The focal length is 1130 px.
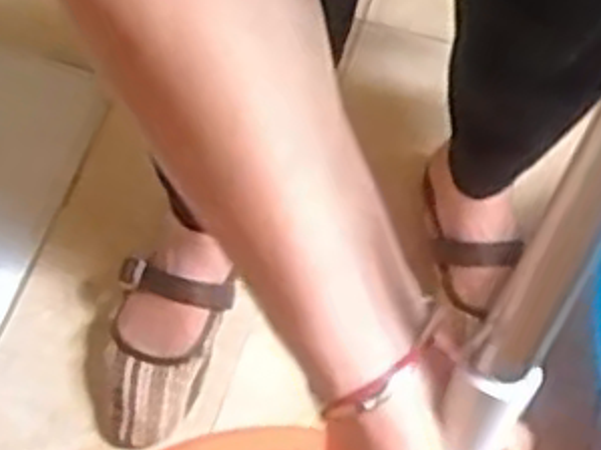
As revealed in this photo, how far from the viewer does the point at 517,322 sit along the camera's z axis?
39.7cm

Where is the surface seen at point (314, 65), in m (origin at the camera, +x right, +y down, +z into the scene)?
(0.004, -0.050, 0.358)

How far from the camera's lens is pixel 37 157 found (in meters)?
1.084

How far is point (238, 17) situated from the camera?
1.085ft

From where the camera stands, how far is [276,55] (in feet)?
1.129

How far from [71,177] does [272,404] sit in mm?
298

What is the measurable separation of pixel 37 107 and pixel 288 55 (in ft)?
2.633

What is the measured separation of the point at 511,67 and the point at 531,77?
17 mm

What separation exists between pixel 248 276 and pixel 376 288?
4.7 centimetres

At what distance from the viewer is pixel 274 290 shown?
0.384 metres

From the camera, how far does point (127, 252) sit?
103.4 centimetres

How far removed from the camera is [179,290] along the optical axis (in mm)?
946

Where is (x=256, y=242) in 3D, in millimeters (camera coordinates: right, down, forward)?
(-15, 6, 371)

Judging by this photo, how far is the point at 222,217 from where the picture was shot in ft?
1.208

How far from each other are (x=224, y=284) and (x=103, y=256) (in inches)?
5.77

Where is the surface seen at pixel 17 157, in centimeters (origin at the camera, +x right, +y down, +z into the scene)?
(-27.5, -6.5, 108.2)

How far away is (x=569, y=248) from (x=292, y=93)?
10.0 centimetres

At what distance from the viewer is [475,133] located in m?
0.913
